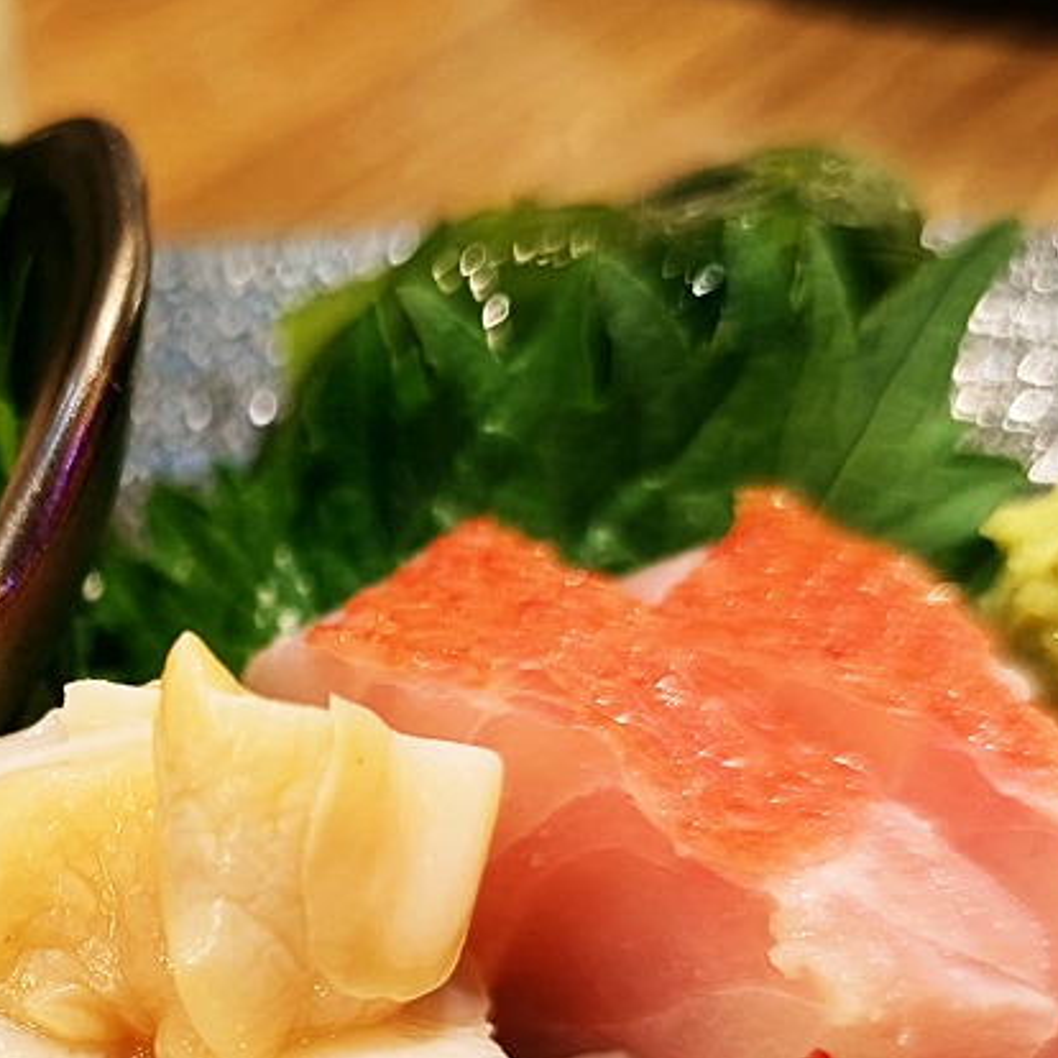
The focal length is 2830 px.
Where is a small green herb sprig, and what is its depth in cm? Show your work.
Position in the image: (589, 405)
Opposite edges: (111, 548), (1003, 269)
Size in the image = √((1003 − 111)² + (548 − 269)²) = 935 px
True size ≈ 6.2 cm
Distance from the camera = focal length × true size ÷ size in the image = 2830 × 6.2 ÷ 935 = 18.8 cm
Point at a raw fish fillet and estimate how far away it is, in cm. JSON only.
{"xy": [816, 857], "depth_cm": 14.7}
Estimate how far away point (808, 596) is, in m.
0.158
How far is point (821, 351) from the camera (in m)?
0.184
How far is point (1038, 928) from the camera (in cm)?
15.0
